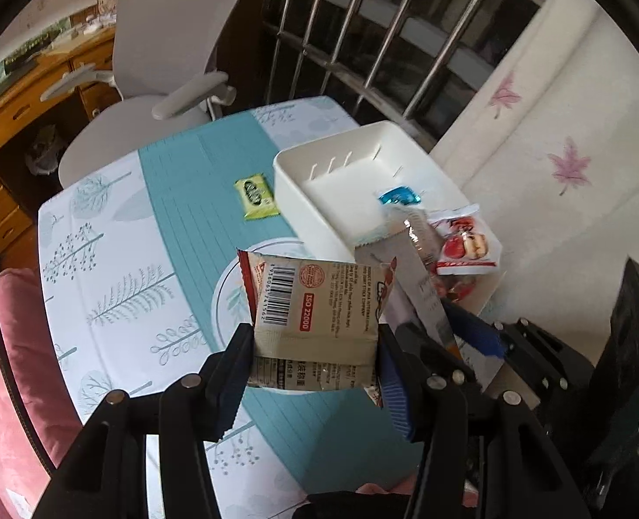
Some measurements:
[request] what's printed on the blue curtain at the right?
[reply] the curtain is actually white or cream, and it has pink maple leaves on it.
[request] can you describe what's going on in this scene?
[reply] a black gripper is holding a packet over a table covered with a leaf-patterned white and teal cloth. a white plastic basket with a few wrapped snacks sits on the table, and a small green packet lies next to it. around the table there's a grey office chair, a wooden desk, a barred window and a pale curtain.
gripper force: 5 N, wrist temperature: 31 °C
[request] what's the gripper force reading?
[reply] 5 N
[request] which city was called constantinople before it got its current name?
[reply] istanbul
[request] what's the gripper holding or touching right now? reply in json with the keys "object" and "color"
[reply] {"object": "snack packet", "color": "beige"}
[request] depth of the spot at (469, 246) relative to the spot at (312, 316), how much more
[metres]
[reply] 0.208
